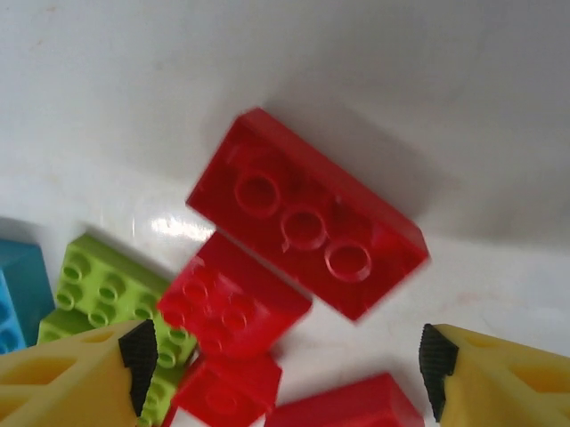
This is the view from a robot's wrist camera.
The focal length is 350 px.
Pick whichever of the blue brick and the red lego @ (268, 189) is closer to the fingertips. Format: JSON
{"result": "red lego"}
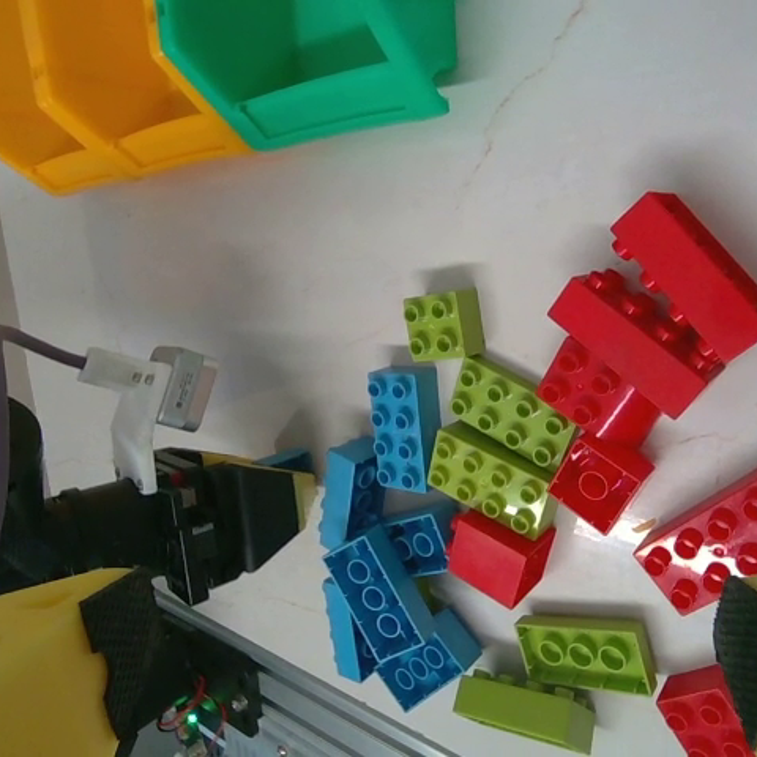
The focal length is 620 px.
Pick whichever of the yellow bin @ (103, 82) and the green open-topped plastic bin @ (292, 90) is closer to the fingertips. Format: JSON
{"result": "green open-topped plastic bin"}
